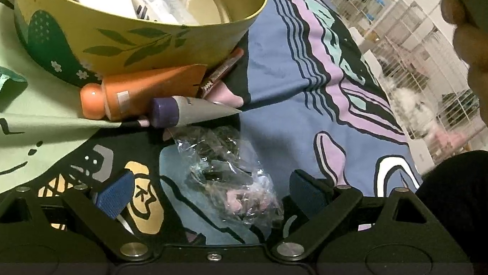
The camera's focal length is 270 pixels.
### Does a 3.2 centimeters opening suffice to grasp the purple cap across its width?
yes

### I'd like to know which is nearer the camera: the patterned bedspread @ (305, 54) or the round yellow tin. Tell me briefly.
The round yellow tin, it seems.

### Depth reading at the purple cap? Tell me briefly.
The purple cap sits about 19.0 centimeters away.

### Which of the orange tube and the thin red stick is at the greater distance from the camera? Tell me briefly.
It would be the thin red stick.

